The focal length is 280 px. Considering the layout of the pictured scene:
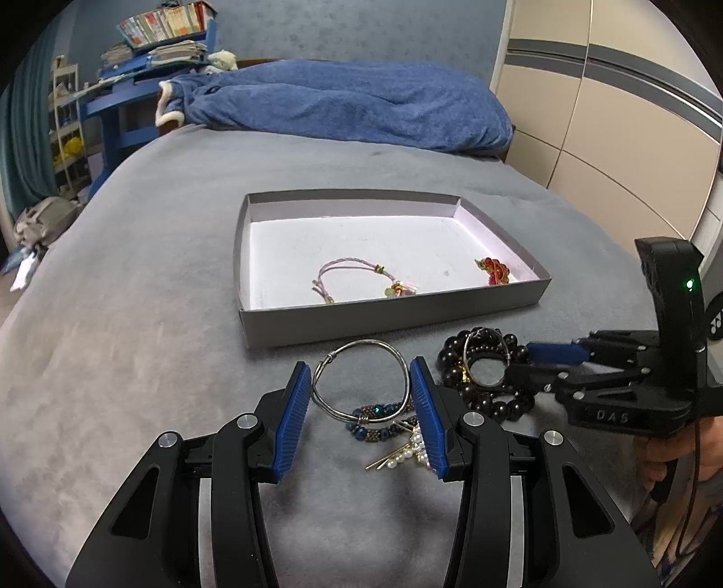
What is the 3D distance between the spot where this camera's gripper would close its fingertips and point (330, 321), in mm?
51

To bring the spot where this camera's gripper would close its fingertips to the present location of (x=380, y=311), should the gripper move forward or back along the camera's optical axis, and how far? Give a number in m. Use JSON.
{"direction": "forward", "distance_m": 0.050}

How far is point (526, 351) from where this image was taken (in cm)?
19.1

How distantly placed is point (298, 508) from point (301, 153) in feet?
2.14

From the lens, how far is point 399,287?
23.5 cm

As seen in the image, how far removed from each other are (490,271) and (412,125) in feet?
2.80

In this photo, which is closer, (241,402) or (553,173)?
(241,402)

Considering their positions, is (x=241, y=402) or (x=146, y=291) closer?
(x=241, y=402)

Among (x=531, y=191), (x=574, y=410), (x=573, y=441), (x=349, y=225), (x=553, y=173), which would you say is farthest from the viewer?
(x=553, y=173)

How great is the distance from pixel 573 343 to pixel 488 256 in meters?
0.17

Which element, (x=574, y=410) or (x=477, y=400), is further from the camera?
(x=477, y=400)

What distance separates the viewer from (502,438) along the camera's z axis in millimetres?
66

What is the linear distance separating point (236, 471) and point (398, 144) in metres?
1.03

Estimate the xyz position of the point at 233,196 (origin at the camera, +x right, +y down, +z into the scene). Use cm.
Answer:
(-18.6, -14.9, 35.4)

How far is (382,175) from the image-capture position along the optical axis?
51.1 centimetres

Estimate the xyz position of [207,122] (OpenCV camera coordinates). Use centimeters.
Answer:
(-53.5, -60.9, 71.0)

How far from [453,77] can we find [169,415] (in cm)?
139.8

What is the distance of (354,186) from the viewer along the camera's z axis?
1.433 ft

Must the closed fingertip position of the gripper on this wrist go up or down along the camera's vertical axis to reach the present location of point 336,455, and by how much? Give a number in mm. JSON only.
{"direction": "down", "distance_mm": 49}

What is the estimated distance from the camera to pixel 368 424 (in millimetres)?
150

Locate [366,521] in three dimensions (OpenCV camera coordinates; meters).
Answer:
(0.002, 0.109, 0.104)

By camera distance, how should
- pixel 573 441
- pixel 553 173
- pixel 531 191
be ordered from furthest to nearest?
pixel 553 173 → pixel 531 191 → pixel 573 441

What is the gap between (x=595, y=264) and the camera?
1.280ft

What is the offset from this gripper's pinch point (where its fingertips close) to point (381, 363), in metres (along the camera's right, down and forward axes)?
(0.014, 0.009, 0.053)

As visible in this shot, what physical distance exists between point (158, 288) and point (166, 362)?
3.41 inches

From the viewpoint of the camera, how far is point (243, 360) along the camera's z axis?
0.552 ft

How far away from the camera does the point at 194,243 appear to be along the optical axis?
25.7 cm
